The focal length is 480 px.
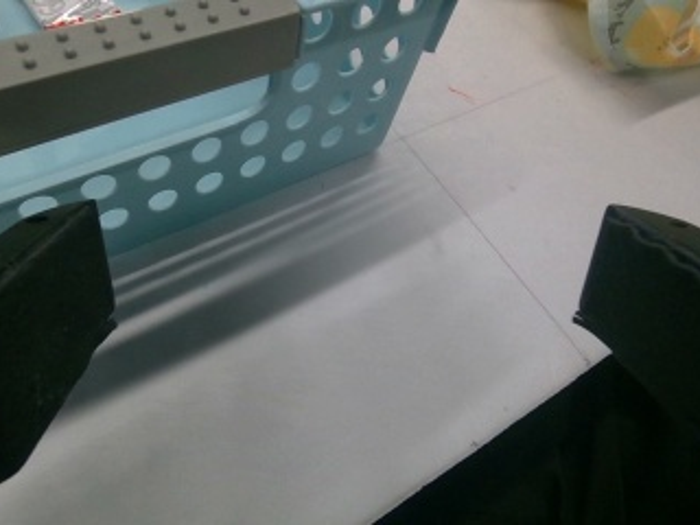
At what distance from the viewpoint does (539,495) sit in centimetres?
13.7

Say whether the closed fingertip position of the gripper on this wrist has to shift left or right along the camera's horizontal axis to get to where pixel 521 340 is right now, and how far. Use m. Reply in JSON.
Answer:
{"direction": "right", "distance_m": 0.059}

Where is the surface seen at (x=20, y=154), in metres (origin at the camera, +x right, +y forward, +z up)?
(-0.116, 0.158, 0.038)

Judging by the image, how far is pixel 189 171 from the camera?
13.4cm

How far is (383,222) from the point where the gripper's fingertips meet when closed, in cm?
6.7

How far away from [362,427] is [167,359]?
0.060 meters

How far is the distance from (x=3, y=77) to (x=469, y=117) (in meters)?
0.176

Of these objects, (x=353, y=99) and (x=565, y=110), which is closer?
(x=353, y=99)

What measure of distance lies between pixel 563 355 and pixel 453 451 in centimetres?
5.1

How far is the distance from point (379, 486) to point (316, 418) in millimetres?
25

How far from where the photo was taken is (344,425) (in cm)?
13.5

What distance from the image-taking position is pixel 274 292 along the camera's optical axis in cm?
15.1

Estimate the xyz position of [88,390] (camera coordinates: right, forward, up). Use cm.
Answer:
(-7.3, 12.7, -3.6)

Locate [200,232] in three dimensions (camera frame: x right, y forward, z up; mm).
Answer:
(-50, 157, 10)

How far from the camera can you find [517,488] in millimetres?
136

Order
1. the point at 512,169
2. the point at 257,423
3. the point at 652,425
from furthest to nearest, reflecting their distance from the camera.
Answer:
the point at 512,169
the point at 652,425
the point at 257,423

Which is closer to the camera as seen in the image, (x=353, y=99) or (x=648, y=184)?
(x=353, y=99)

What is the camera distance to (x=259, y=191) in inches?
6.44

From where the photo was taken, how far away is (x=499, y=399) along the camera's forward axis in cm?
14.8

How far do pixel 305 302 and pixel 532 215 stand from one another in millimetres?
97

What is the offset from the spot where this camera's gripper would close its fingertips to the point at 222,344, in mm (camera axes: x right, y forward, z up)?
(-36, 32, -29)

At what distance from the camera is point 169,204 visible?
0.463 ft

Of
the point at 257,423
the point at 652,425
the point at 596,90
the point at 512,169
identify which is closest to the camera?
the point at 257,423

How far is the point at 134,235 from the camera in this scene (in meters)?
0.144

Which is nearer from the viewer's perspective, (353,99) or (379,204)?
(353,99)

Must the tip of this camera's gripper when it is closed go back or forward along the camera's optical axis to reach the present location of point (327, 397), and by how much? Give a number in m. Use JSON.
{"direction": "forward", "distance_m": 0.030}

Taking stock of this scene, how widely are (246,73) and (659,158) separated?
0.198 m
